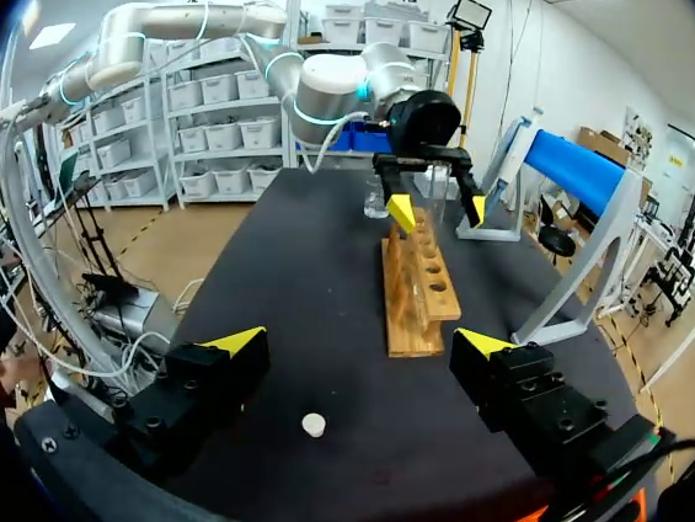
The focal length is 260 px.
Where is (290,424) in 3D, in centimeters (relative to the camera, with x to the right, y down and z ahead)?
(-6.1, 17.1, 22.9)

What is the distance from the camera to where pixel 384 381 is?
274mm

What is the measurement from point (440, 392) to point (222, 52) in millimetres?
2351

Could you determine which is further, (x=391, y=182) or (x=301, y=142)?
(x=301, y=142)

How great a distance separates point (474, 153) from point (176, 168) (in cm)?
299.3

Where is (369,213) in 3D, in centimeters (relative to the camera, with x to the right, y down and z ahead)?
(4.9, -10.5, 56.9)

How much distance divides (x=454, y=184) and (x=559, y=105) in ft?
9.43

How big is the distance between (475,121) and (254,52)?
2367mm

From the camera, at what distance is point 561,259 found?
1720 millimetres

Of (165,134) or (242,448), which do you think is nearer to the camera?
(242,448)

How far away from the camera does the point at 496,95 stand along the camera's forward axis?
187.3 centimetres

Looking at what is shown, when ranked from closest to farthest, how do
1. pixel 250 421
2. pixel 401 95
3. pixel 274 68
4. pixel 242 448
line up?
pixel 242 448, pixel 250 421, pixel 401 95, pixel 274 68

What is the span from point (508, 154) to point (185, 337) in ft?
1.85

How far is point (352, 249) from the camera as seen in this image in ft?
1.57

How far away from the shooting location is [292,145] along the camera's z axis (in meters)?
1.83

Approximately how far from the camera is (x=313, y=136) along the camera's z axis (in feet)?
1.37

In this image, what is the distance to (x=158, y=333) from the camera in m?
0.86

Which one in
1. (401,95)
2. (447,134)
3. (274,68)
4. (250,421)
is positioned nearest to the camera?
(250,421)

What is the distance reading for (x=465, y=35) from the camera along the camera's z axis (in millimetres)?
1283

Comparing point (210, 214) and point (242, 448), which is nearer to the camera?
point (242, 448)

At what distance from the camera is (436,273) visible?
295 millimetres

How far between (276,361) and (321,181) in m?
0.57

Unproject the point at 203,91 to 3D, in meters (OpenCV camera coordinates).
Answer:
(-1.212, -1.342, 1.546)
